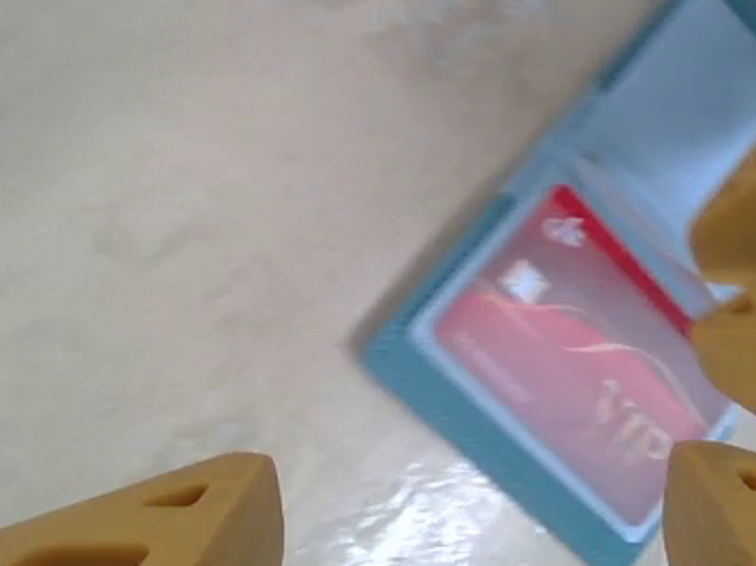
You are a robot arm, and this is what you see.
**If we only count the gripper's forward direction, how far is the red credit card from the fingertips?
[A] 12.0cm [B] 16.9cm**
A

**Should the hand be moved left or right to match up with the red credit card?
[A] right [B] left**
A

